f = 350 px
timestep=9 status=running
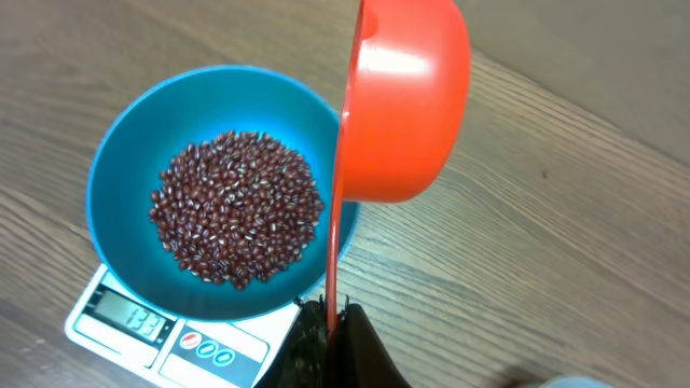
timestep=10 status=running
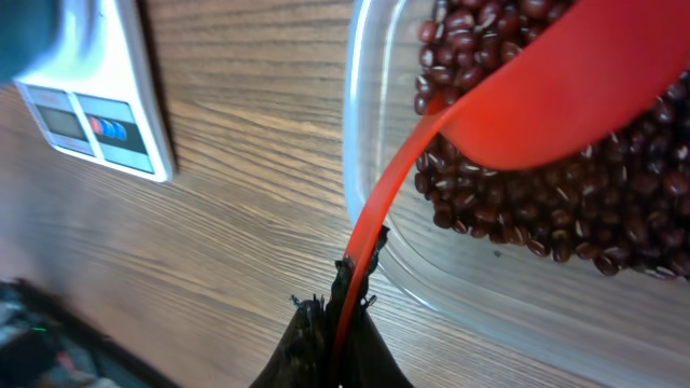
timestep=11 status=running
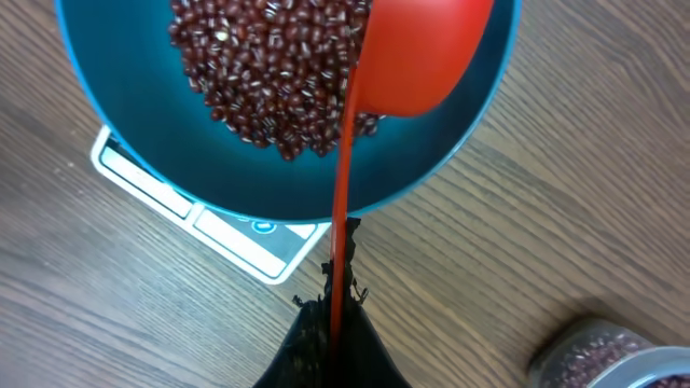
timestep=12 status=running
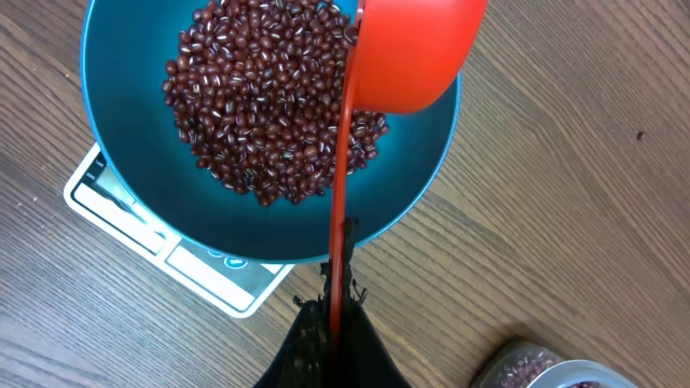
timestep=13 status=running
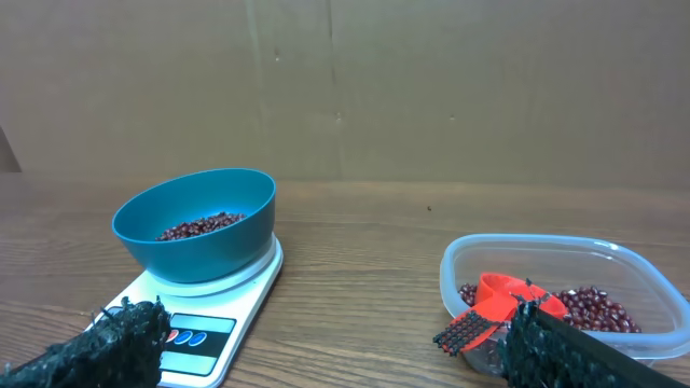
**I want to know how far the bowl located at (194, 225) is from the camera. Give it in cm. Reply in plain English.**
Roughly 42.3 centimetres.

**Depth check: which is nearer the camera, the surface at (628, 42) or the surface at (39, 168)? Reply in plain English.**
Looks like the surface at (628, 42).

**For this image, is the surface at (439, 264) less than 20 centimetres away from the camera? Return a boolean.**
False

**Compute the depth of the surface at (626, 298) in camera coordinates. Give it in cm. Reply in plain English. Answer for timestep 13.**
Looks like 28.3 centimetres.

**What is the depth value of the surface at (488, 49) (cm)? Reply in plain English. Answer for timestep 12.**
Roughly 27.4 centimetres from the viewpoint.

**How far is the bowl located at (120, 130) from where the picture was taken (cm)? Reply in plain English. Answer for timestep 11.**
Around 13.7 centimetres.

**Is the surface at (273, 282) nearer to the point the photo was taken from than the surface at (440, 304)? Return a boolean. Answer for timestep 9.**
True

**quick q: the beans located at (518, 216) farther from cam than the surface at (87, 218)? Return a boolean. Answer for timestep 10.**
False

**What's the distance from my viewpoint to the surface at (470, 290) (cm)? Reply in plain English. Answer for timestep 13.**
About 31.9 centimetres from the camera.

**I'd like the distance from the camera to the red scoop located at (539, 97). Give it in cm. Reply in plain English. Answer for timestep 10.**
I'd say 10.5 centimetres.

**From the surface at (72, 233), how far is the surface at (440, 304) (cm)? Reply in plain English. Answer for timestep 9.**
Estimated: 32.6 centimetres.

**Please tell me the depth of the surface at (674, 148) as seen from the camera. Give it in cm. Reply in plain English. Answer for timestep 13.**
Its depth is about 51.4 centimetres.

